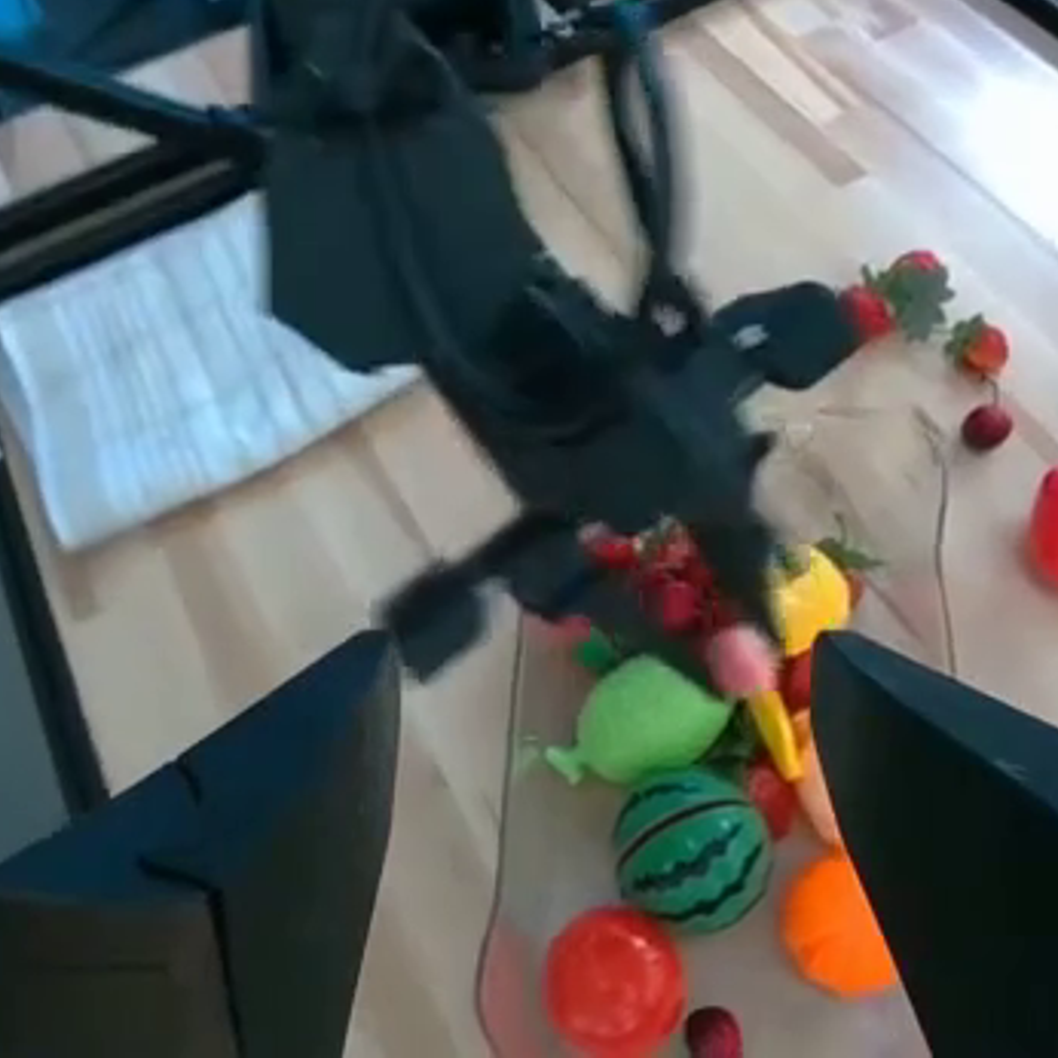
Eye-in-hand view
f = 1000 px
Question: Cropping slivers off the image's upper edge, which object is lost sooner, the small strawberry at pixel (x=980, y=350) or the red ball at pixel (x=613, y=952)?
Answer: the small strawberry

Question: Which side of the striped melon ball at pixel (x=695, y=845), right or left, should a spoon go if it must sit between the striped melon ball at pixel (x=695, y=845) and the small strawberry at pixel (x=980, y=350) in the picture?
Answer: right

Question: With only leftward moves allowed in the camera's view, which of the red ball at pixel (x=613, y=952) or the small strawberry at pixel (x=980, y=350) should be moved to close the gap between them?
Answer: the small strawberry

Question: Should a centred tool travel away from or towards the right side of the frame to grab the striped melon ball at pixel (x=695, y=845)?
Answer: towards

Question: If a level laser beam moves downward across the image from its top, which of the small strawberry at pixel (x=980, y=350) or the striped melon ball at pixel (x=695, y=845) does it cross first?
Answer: the small strawberry

